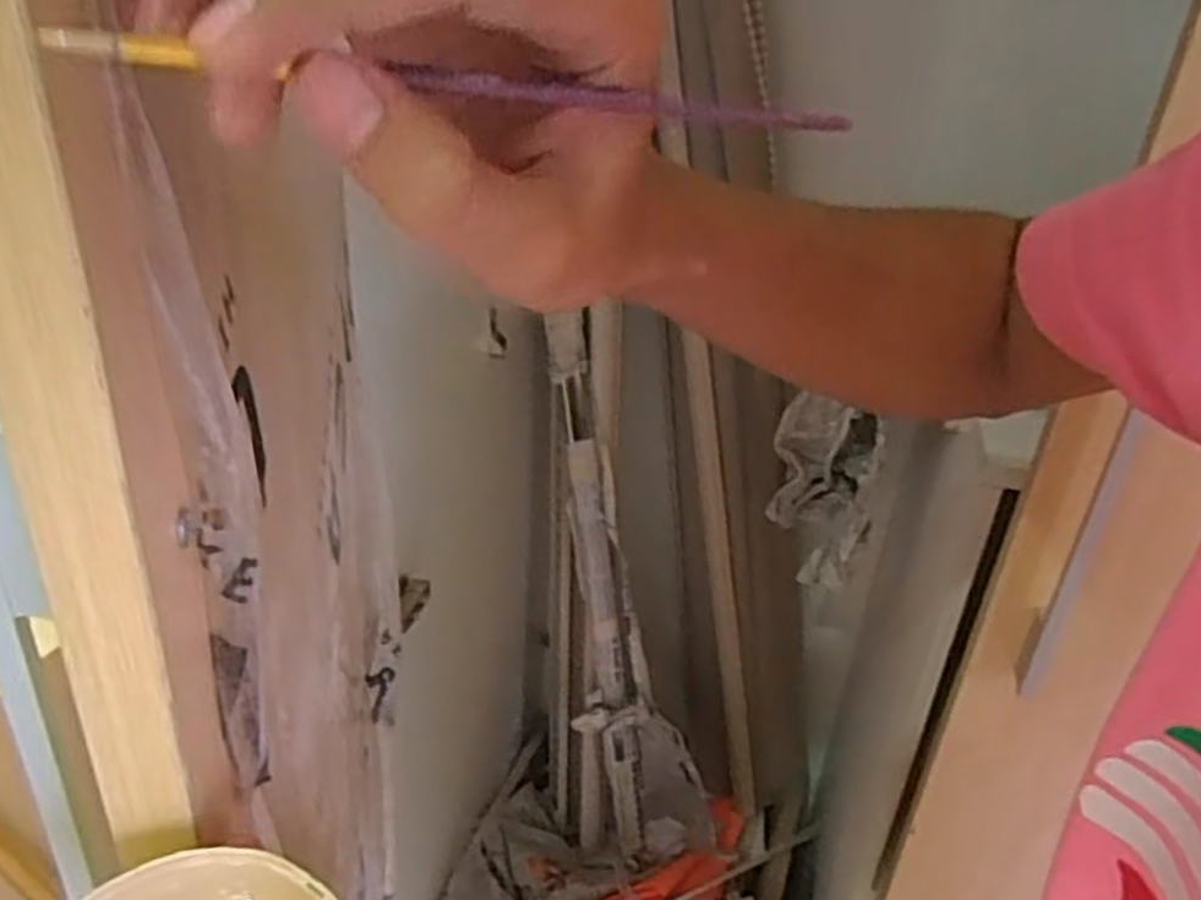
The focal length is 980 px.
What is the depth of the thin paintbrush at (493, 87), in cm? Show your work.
Edge pixels: (39, 41), (850, 128)
Real size across the view ≈ 15.8 cm
Size in pixels = √((850 - 39)² + (128 - 41)²) = 816 px
Distance from the camera = focal length · real size / size in pixels = 980 · 15.8 / 816 = 19.0 cm
